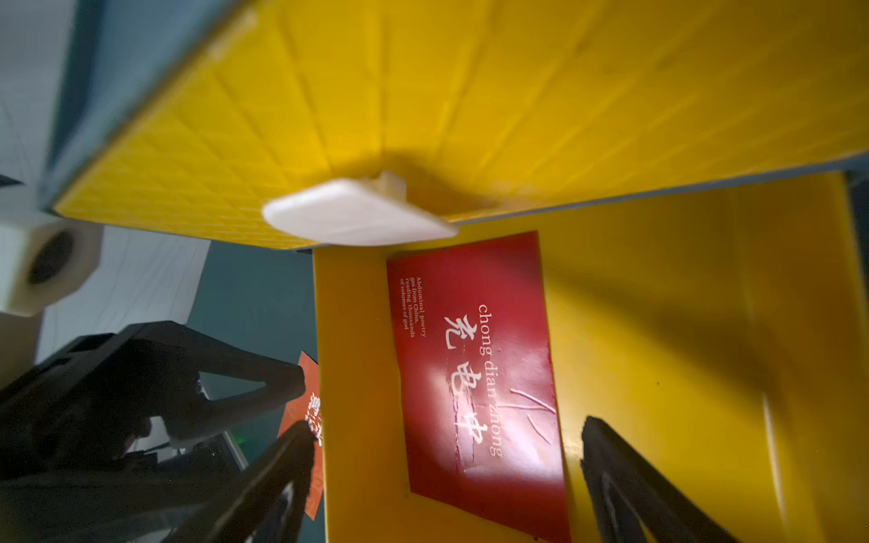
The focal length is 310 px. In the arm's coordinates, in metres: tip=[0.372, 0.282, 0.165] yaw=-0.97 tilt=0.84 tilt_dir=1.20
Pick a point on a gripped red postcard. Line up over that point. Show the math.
Gripped red postcard: at (466, 292)
Spot straight below the gripper: (521, 397)
Error right in the image ~ -0.029 m
Error up in the image ~ 0.054 m
Image right, in the arm's axes = (cos(yaw), sin(yaw)) = (cos(-0.97), sin(-0.97)) = (0.565, -0.825)
Image up, in the arm's axes = (-sin(yaw), cos(yaw)) = (0.825, 0.565)
Move = error right * image right + error up * image up = -0.029 * (0.565, -0.825) + 0.054 * (0.825, 0.565) = (0.028, 0.054) m
Target = tip + move = (0.372, 0.282) + (0.028, 0.054) = (0.400, 0.336) m
Distance to move = sqrt(0.028**2 + 0.054**2) = 0.061 m
Lined up before moving (within 0.02 m)? 0.061 >= 0.02, so no
